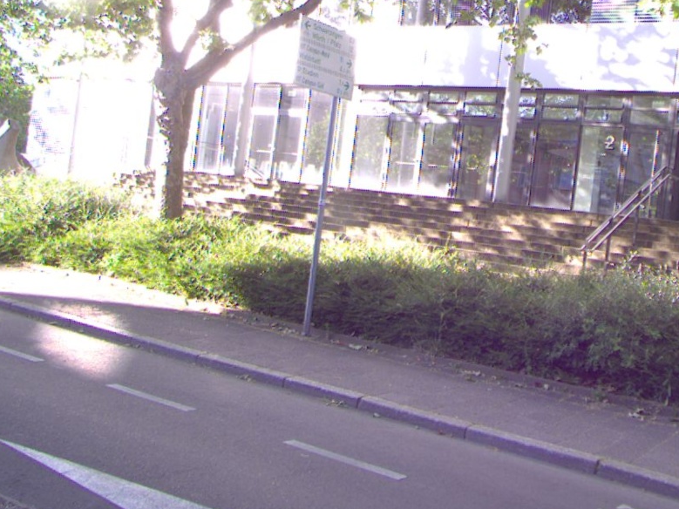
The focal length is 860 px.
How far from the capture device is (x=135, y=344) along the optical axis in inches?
370

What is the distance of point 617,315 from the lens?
8626 mm

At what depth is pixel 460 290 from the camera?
32.7 ft

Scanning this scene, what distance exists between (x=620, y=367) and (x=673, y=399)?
570 millimetres

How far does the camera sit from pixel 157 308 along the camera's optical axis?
37.3 ft

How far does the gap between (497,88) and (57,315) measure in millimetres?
16044

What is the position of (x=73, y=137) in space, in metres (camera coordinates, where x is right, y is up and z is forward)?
(-8.40, 3.64, 28.76)

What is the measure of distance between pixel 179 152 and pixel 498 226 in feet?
24.1

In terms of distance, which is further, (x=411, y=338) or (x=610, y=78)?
(x=610, y=78)

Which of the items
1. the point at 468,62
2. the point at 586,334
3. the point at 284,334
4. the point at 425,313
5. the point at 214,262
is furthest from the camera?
the point at 468,62

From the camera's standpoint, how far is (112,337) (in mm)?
9644

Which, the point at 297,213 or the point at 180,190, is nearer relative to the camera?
the point at 180,190

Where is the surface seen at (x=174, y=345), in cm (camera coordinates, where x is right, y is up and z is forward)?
(-168, -91, 927)

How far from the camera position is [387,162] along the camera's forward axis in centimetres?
2609

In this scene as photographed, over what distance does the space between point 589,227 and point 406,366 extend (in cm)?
908

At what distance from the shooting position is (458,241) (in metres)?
17.2

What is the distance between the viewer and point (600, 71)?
70.8ft

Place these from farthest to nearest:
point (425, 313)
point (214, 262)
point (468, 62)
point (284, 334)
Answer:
point (468, 62) > point (214, 262) > point (284, 334) > point (425, 313)

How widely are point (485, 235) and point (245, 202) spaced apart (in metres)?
6.89

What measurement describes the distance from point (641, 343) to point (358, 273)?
12.0 ft

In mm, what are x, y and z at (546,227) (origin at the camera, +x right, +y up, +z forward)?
(4290, 546, 17417)

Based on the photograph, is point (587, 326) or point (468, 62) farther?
point (468, 62)

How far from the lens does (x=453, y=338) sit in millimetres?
9450
